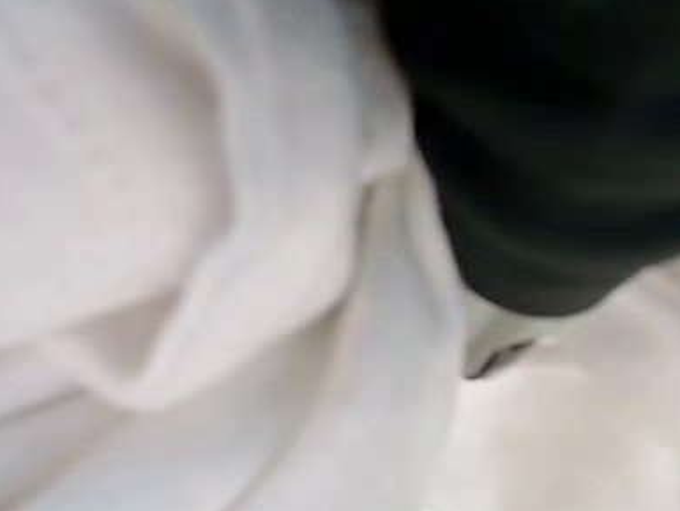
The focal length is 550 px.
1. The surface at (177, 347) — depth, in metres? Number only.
0.060
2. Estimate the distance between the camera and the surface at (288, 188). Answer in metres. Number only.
0.062
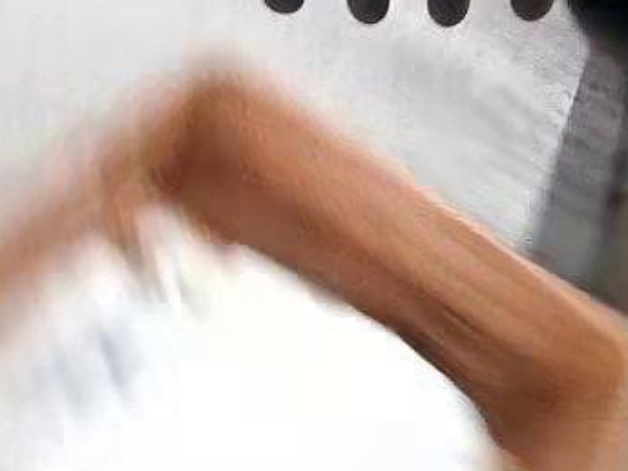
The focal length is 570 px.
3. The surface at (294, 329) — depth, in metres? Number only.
0.434
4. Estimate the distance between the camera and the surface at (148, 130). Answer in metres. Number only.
0.373
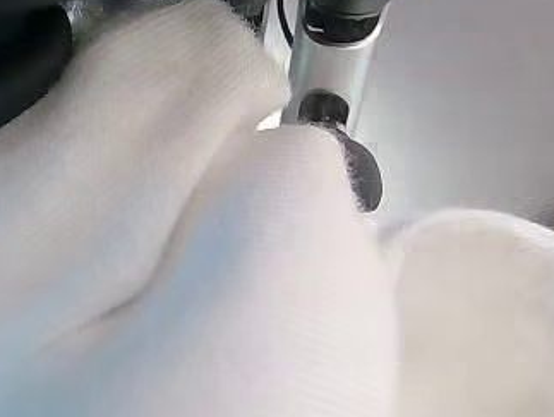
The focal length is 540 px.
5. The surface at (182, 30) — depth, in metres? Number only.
0.086
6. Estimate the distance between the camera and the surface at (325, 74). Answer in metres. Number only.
0.148
